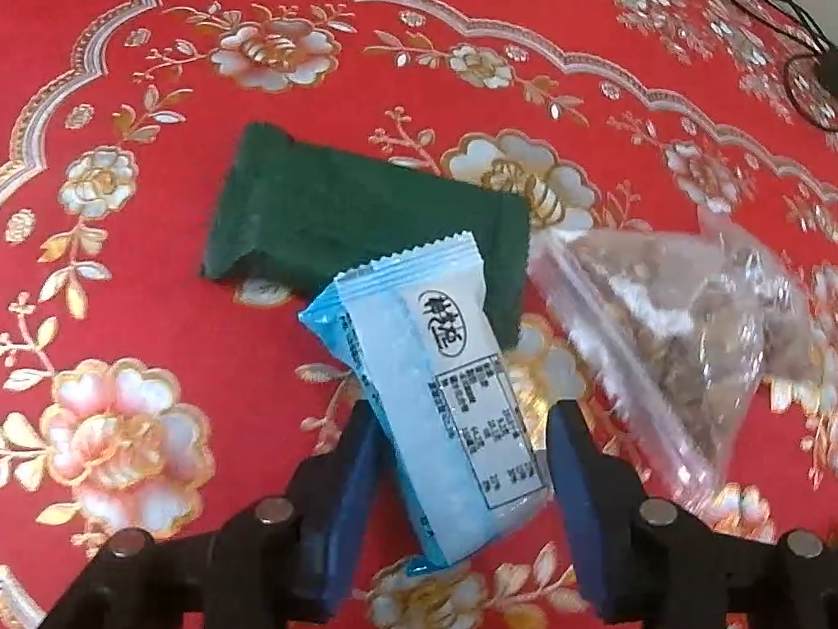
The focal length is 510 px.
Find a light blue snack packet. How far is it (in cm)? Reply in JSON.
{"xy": [439, 384], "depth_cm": 11.1}
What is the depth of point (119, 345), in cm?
11.2
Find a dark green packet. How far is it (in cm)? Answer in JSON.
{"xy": [340, 220], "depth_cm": 13.7}
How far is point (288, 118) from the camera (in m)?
0.159
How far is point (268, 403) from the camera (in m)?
0.121
